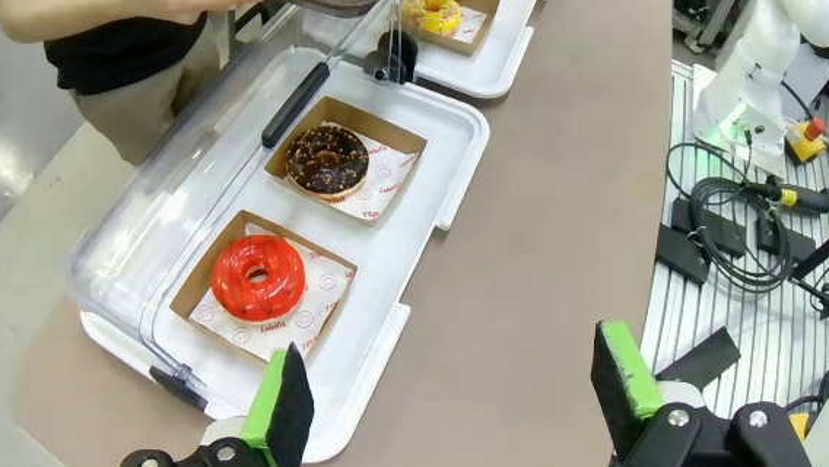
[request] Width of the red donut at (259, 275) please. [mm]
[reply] 91 millimeters.
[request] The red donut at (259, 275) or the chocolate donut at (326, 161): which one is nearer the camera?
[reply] The red donut.
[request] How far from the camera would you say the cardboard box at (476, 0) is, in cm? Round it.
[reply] 80 centimeters.
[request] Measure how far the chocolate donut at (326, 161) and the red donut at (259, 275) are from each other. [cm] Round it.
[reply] 15 centimeters.
